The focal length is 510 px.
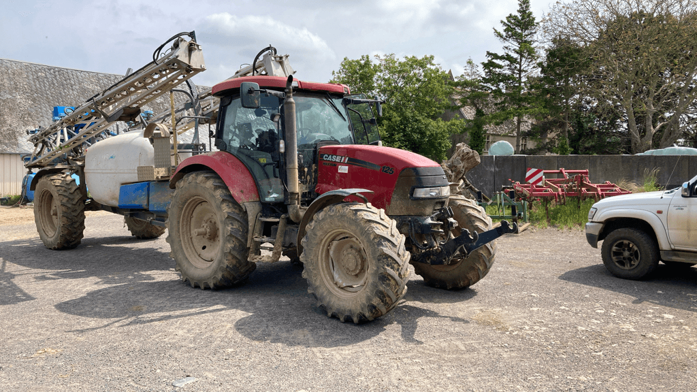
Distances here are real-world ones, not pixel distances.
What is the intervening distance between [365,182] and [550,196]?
8681mm

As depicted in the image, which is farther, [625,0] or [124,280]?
[625,0]

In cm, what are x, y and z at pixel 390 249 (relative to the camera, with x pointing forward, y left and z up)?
(479, -39, -50)

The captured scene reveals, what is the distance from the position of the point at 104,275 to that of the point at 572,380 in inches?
263

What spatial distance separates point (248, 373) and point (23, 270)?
239 inches

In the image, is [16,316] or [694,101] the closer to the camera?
[16,316]

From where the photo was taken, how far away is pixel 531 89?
116ft

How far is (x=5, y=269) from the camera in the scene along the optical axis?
8.25 meters

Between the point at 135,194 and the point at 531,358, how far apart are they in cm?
679

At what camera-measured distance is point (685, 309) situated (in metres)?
5.76

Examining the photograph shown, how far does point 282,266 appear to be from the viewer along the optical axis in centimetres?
832

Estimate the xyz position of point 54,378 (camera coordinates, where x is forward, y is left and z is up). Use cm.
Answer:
(400, 231, -143)

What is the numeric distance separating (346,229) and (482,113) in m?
32.3

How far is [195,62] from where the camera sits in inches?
346

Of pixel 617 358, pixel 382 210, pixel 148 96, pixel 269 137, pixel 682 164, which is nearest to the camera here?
pixel 617 358

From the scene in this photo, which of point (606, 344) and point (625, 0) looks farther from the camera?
point (625, 0)

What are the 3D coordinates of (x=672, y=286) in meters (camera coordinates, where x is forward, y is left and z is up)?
(6.79, -4.32, -1.21)

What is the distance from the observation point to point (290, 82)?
5.73 m

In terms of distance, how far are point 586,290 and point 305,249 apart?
3.76m

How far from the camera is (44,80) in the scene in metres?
29.2

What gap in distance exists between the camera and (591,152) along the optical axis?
35.5 meters

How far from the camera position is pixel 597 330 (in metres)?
5.01

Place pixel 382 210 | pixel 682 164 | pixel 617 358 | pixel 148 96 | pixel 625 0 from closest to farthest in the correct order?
pixel 617 358 → pixel 382 210 → pixel 148 96 → pixel 682 164 → pixel 625 0
